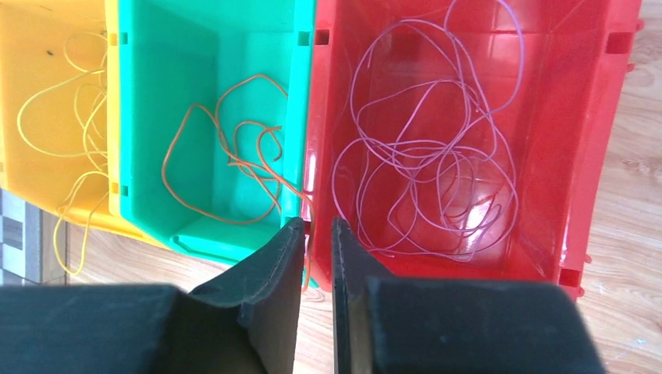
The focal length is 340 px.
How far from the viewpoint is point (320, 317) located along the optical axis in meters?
0.260

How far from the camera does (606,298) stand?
19.5cm

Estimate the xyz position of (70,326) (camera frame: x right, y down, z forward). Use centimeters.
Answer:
(-2.4, 1.3, 3.2)

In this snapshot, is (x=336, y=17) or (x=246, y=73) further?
(x=246, y=73)

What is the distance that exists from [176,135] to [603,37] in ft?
0.732

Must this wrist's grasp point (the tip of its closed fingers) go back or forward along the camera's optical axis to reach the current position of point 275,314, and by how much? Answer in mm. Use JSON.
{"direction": "back", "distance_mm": 72}

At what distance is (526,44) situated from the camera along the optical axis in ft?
0.619

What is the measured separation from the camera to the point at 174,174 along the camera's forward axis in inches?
9.07

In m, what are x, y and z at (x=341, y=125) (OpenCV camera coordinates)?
(0.007, -0.031, 0.174)

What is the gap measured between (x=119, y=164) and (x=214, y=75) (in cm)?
9.7

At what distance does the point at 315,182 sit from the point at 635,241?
0.604ft

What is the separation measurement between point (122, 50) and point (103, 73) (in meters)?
0.128

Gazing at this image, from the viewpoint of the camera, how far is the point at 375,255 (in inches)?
8.89

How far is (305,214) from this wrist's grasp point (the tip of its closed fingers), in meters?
0.017

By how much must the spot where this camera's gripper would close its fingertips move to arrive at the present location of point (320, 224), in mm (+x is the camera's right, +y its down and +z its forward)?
(2, 1, 17)

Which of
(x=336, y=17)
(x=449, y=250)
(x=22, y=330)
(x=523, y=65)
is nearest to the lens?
(x=22, y=330)

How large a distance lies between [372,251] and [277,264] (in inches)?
5.85

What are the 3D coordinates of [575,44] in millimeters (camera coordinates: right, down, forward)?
(106, -60, 141)

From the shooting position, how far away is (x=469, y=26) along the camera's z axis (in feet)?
0.629

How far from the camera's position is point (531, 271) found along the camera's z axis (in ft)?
0.530

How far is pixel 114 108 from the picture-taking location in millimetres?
199

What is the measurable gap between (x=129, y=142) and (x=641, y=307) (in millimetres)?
312

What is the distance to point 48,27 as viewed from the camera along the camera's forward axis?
247 millimetres

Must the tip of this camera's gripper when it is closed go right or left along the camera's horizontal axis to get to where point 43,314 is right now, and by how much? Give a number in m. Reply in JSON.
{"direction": "left", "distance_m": 0.022}

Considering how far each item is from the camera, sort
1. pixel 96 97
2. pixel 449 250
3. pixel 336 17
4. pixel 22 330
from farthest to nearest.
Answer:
pixel 96 97
pixel 449 250
pixel 336 17
pixel 22 330

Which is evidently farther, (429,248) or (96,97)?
(96,97)

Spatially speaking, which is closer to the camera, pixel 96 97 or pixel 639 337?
pixel 639 337
